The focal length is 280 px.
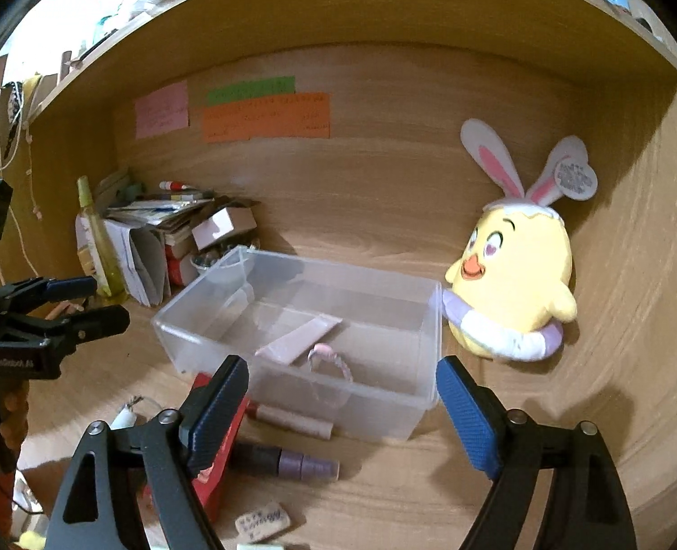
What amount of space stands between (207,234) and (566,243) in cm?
43.9

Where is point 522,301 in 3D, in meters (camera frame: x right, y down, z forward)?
(0.170, 0.022, 0.215)

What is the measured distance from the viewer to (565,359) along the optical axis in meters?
0.224

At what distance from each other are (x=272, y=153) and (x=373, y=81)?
0.570 ft

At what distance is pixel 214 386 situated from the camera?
0.270 ft

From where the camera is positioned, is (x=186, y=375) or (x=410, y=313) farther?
(x=410, y=313)

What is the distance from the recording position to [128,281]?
0.353 meters

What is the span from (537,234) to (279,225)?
351 mm

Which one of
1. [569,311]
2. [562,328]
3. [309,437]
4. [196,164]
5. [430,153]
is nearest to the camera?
[569,311]

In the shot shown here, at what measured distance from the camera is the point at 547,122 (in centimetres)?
24.0

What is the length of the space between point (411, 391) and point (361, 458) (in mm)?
87

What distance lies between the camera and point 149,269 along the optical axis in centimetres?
33.9

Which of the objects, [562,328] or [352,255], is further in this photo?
[352,255]

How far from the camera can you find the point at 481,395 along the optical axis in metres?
0.077

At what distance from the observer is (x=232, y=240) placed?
1.303 feet

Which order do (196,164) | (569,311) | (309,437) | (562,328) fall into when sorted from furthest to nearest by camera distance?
(196,164) > (562,328) > (309,437) > (569,311)

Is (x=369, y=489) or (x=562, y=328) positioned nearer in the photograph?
(x=369, y=489)

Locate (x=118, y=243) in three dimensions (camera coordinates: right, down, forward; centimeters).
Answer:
(-32.0, -5.1, 31.1)

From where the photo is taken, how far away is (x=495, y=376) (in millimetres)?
264

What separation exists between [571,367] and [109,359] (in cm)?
55.7

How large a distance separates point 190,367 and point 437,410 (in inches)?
10.10

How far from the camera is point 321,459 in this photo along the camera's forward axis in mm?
180

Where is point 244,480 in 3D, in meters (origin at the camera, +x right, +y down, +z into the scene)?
(-0.077, 0.166, 0.171)
